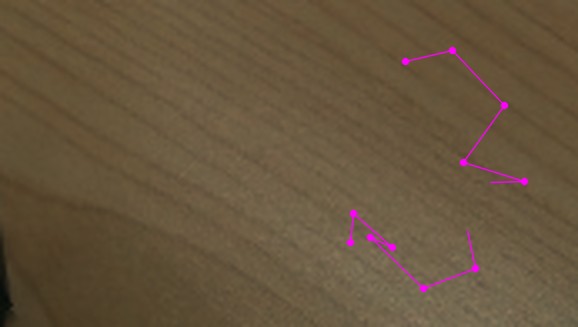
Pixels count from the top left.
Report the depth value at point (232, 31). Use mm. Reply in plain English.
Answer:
Maybe 112 millimeters.
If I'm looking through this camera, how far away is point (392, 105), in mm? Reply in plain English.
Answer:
Roughly 107 millimeters from the viewpoint.
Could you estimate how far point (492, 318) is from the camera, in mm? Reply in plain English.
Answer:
Estimated at 94 millimeters.
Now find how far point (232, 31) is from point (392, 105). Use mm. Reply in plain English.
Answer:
Around 27 millimeters, point to point.
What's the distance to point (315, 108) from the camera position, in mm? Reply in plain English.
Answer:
Roughly 107 millimeters from the viewpoint.
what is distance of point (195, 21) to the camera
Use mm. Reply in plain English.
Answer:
It's about 113 millimeters away.
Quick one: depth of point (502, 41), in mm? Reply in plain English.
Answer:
111 millimeters from the camera.
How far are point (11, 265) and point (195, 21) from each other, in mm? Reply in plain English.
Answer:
Best guess: 45 millimeters.
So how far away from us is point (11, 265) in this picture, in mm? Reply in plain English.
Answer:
I'd say 97 millimeters.
